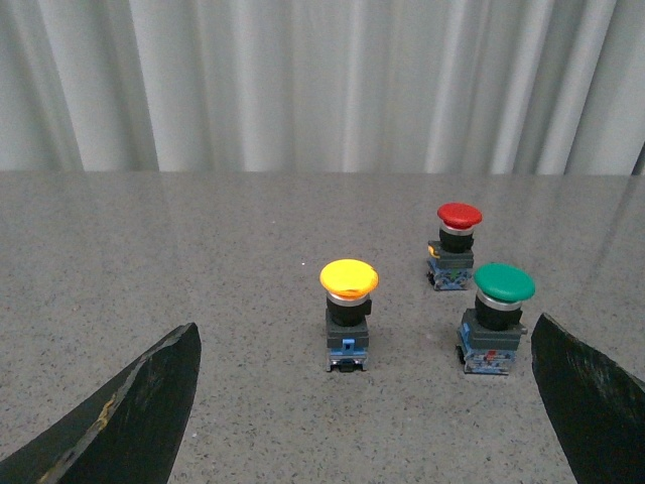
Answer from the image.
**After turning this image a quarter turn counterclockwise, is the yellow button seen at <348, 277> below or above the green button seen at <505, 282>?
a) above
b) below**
b)

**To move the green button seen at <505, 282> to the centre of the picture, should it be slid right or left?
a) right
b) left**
b)

